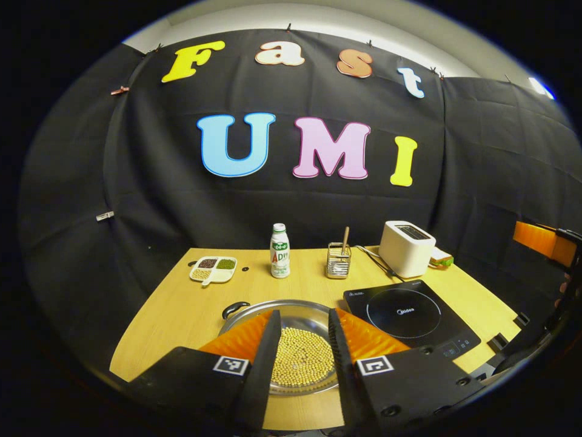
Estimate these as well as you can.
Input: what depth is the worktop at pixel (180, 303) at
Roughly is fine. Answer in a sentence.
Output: The worktop at pixel (180, 303) sits about 0.46 m away.
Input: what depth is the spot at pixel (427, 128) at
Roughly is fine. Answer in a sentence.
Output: The spot at pixel (427, 128) sits about 0.72 m away.
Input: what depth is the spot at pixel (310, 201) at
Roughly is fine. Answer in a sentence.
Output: The spot at pixel (310, 201) sits about 0.82 m away.
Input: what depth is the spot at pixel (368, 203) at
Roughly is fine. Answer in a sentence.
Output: The spot at pixel (368, 203) sits about 0.83 m away.
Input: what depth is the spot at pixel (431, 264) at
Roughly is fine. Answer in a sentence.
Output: The spot at pixel (431, 264) sits about 0.59 m away.
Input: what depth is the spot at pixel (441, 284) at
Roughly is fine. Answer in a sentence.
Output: The spot at pixel (441, 284) sits about 0.48 m away.
